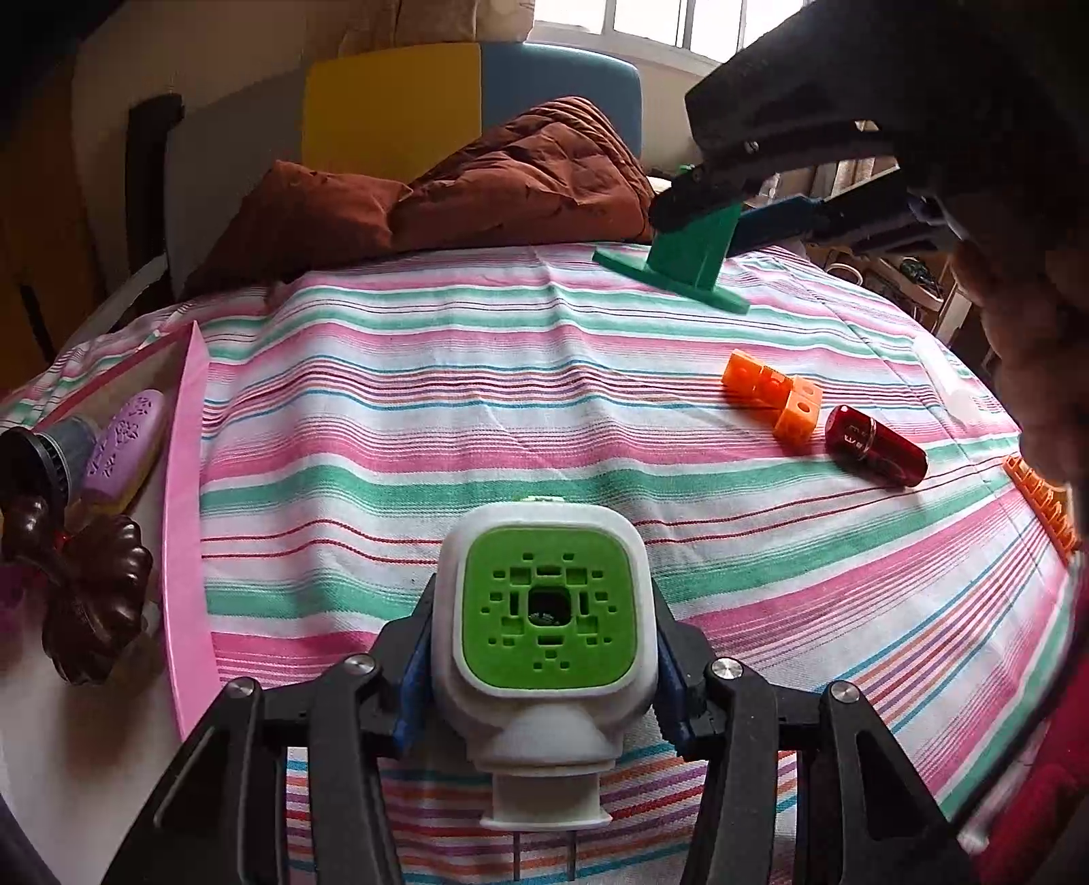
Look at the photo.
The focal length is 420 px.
[request] Using the red cylinder at pixel [859, 438] as the anchor, which vertical direction in the image is the green plastic holder at pixel [682, 262]? Answer up or down.
[reply] up
[request] Hey, can you tell me whether the green plastic holder at pixel [682, 262] is closer to the camera or farther from it than the green grille at pixel [550, 597]?
[reply] farther
[request] To reach the green grille at pixel [550, 597], does the red cylinder at pixel [859, 438] need to go left or right, judging by the image?
[reply] left
